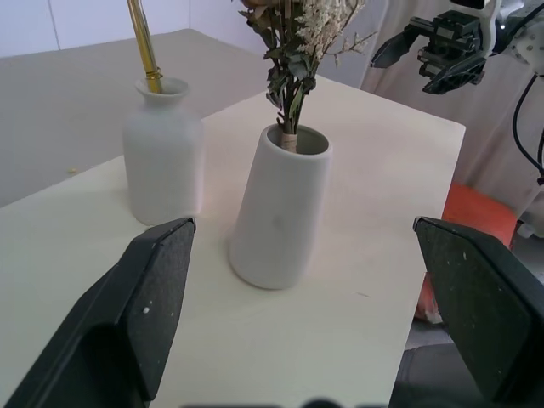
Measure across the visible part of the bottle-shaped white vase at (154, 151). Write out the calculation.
Physical size ≈ 7.0 cm
Endpoints: (124, 153), (203, 148)
Size in pixels = sqrt((203 - 124)^2 + (153 - 148)^2) = 79 px
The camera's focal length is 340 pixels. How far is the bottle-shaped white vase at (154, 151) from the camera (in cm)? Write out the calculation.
Depth = focal length * physical size / size in pixels = 340 * 7.0 / 79 = 30.1 cm
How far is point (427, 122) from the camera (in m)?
0.699
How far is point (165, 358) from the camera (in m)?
0.077
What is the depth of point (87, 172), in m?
0.379
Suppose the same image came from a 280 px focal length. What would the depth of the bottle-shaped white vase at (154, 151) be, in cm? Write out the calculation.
Depth = focal length * physical size / size in pixels = 280 * 7.0 / 79 = 24.8 cm
